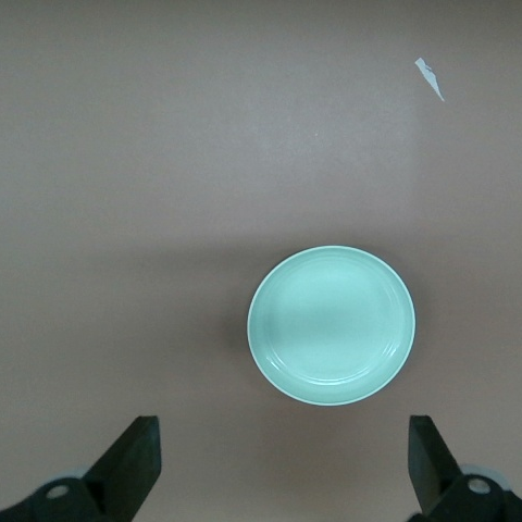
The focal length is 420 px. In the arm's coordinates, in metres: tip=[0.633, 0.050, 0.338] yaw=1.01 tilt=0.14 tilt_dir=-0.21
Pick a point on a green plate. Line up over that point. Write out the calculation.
Green plate: at (332, 324)
Going straight down, the gripper lands at: (289, 259)
Offset right in the picture ≈ 0.050 m
Offset up in the picture ≈ -0.087 m
Picture right, in the arm's axes = (cos(yaw), sin(yaw)) = (cos(1.01), sin(1.01)) = (0.532, 0.847)
Picture up, in the arm's axes = (-sin(yaw), cos(yaw)) = (-0.847, 0.532)
Move = offset right × picture right + offset up × picture up = 0.050 × (0.532, 0.847) + (-0.087) × (-0.847, 0.532) = (0.100, -0.004) m
New position = tip + move = (0.633, 0.050) + (0.100, -0.004) = (0.733, 0.046) m
Distance to move = √(0.100² + (-0.004)²) = 0.100 m
Lined up before the move (within 0.02 m)? 0.100 ≥ 0.02, so no
